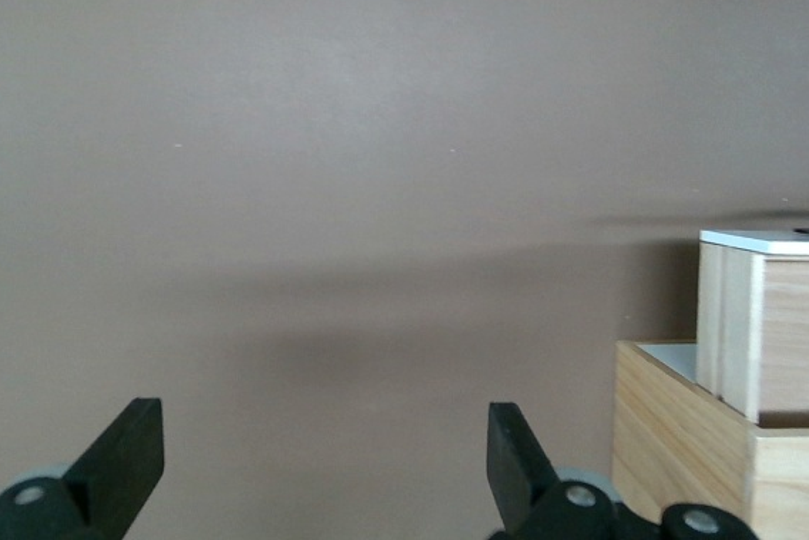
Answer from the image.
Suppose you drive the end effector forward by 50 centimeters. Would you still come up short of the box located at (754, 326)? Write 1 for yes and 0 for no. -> 0
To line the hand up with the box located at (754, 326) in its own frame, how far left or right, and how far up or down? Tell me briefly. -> Shift 30.3 centimeters right and 5.1 centimeters down.
